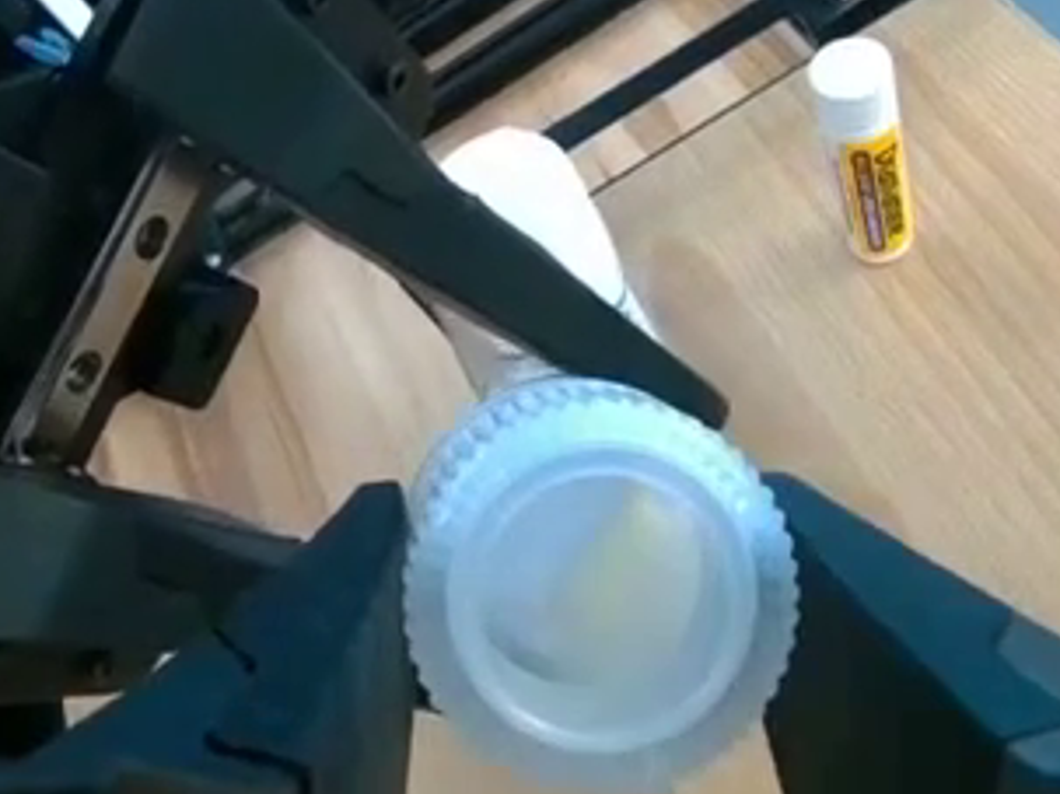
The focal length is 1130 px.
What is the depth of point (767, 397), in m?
0.30
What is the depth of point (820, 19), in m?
0.36
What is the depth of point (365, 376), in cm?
54.5
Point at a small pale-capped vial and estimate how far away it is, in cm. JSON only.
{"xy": [855, 75], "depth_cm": 25.5}
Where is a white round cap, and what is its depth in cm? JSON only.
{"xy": [599, 557], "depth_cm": 9.3}
